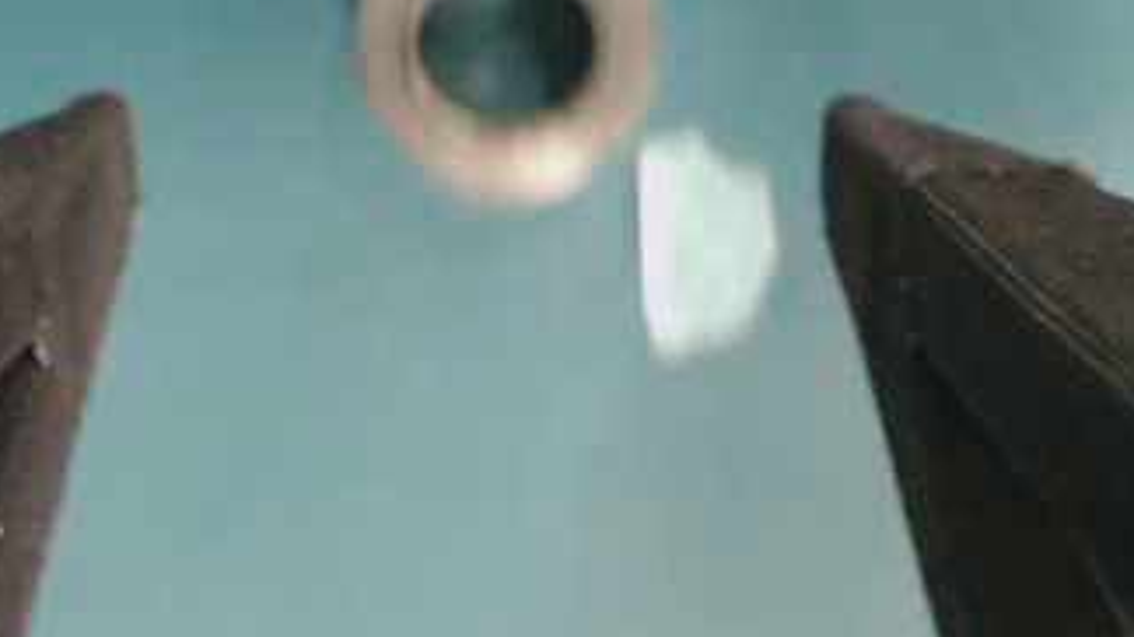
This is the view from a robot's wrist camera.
Question: How long is the pale scrap at x=698, y=243 at its longest point? Tell me briefly.
Answer: It measures roughly 1.9 centimetres.

Question: Estimate depth: the washer at x=505, y=40. Tell me briefly.
Answer: 18.5 centimetres from the camera.

Question: distance camera the pale scrap at x=698, y=243
Tell me briefly.
Answer: The camera is 19.5 centimetres from the pale scrap at x=698, y=243.

Question: Measure the width of the pale scrap at x=698, y=243 from the image. Tell me briefly.
Answer: Approximately 1.2 centimetres.

